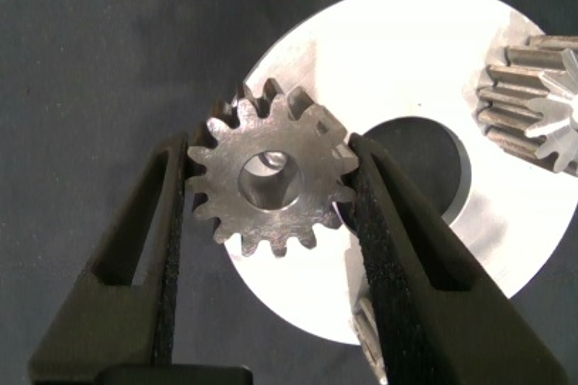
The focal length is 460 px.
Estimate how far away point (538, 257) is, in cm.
17.7
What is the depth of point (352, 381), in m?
0.199
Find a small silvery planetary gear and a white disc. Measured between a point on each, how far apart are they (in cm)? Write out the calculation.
Small silvery planetary gear: at (253, 186), depth: about 12.0 cm
White disc: at (386, 57), depth: about 15.4 cm
Offset across the image: about 6.2 cm
Depth offset = 15.4 - 12.0 = 3.4 cm
Distance = sqrt(offset across the image^2 + depth offset^2) = sqrt(6.2^2 + 3.4^2) = 7.1 cm
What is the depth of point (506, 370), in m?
0.064
